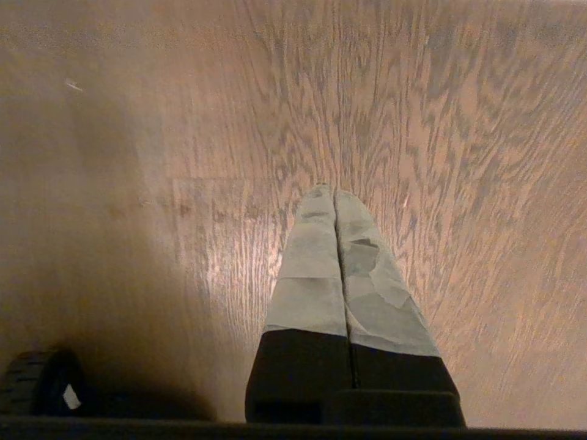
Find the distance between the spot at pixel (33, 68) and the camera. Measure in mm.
Around 430mm.

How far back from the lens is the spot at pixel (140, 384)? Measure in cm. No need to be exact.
64cm or so.

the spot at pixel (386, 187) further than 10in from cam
yep

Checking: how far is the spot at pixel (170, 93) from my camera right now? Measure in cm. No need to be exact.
Estimated at 45cm.

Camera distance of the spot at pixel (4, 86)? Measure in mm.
Around 435mm.

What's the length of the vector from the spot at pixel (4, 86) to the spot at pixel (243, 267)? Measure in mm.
roughly 353mm

